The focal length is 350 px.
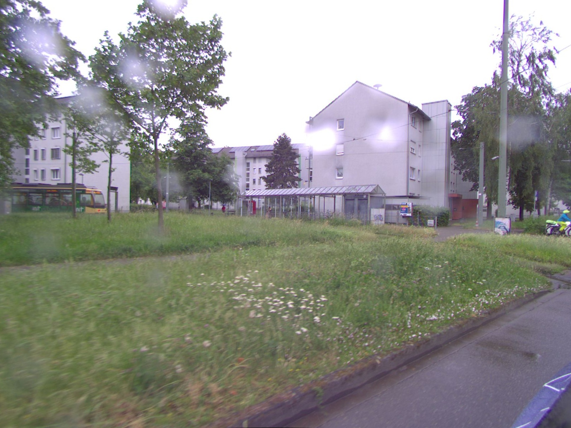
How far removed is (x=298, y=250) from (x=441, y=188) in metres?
36.2

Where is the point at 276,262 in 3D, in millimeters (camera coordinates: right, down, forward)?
(-178, 861, 6536)

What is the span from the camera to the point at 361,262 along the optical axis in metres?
6.20

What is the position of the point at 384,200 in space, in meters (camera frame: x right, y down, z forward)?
(8.46, -1.08, 30.75)

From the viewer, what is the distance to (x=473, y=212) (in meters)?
56.4

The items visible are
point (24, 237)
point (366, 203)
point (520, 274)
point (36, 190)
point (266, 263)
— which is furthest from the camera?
point (36, 190)

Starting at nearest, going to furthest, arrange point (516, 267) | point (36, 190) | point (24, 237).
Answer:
point (516, 267) → point (24, 237) → point (36, 190)

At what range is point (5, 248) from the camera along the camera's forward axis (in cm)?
833

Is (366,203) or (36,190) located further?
(36,190)

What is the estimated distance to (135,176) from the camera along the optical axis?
69.6 meters

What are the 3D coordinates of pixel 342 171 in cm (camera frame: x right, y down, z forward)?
(634, -468, 4010)

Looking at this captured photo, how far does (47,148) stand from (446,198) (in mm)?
50359

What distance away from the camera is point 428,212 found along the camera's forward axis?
1116 inches

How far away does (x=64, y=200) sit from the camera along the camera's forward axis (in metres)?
34.8

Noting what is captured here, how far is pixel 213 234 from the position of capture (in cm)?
1319

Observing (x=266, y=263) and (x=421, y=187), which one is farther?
(x=421, y=187)

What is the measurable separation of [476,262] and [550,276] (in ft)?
5.99

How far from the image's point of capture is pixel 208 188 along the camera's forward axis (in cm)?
4524

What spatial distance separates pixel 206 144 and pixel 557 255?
139 feet

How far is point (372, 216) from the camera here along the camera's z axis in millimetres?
24806

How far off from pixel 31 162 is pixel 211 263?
5345cm

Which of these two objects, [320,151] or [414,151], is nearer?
[414,151]

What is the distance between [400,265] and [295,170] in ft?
226
